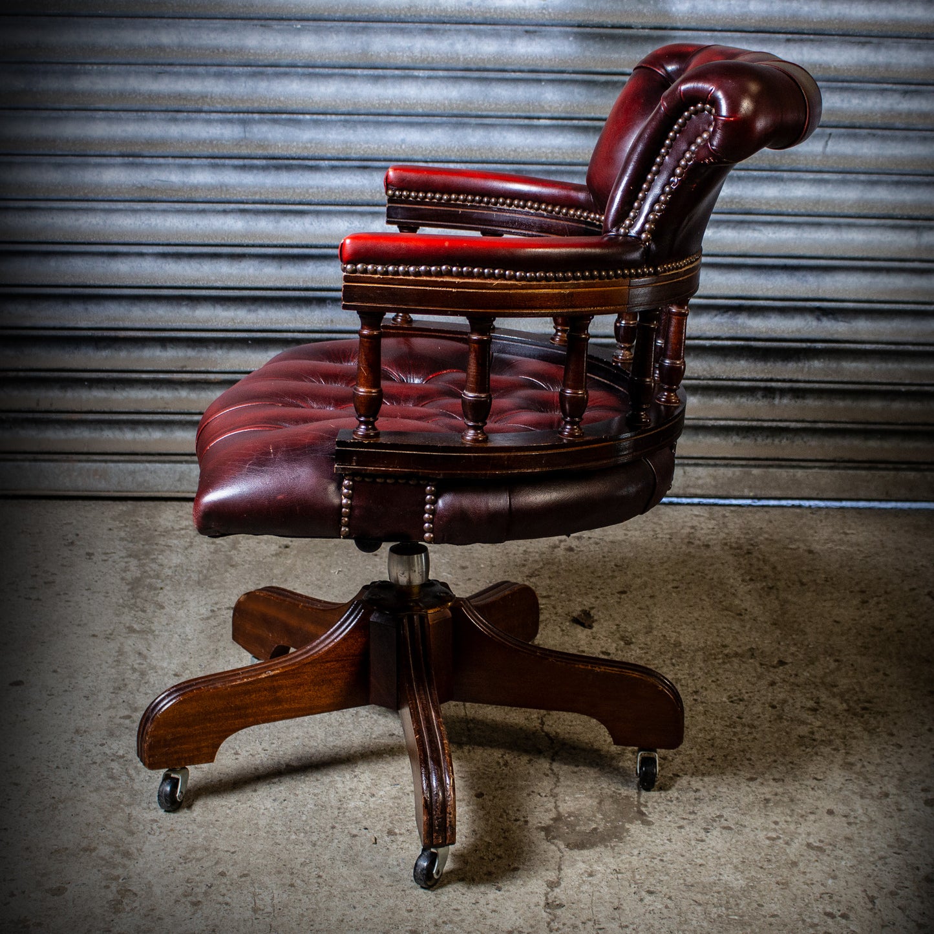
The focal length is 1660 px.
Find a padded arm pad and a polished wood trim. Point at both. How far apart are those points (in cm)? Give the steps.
Padded arm pad: pixel (488, 253), depth ≈ 168.1 cm
Polished wood trim: pixel (516, 293), depth ≈ 169.2 cm
Gap in the image plane ≈ 4.8 cm
Depth gap = 169.2 - 168.1 = 1.1 cm
Total distance = √(gap in the image plane² + depth gap²) = √(4.8² + 1.1²) = 4.9 cm
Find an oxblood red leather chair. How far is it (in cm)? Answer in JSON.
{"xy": [478, 430], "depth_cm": 175.0}
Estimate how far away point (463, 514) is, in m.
1.766
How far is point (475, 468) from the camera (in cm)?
174.1
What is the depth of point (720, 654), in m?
2.403
